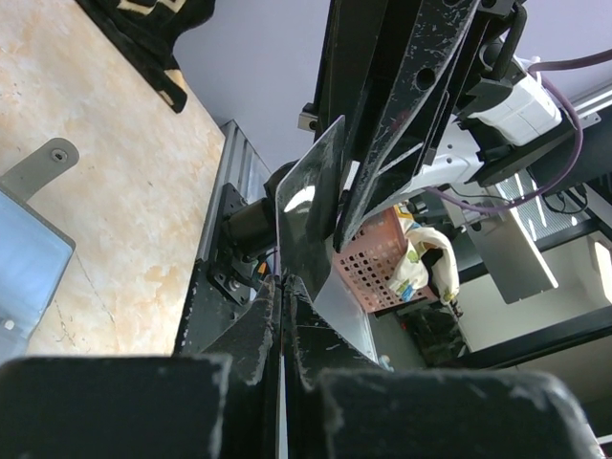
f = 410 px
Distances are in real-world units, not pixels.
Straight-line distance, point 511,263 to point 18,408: 43.9 in.
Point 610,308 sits 167.4 in from the camera.
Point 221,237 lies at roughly 19.2 in from the camera.
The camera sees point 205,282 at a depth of 16.9 in.
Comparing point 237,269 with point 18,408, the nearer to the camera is point 18,408.
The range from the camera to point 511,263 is 40.0 in.
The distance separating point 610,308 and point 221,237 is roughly 195.2 in.
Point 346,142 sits 7.0 in from the camera.
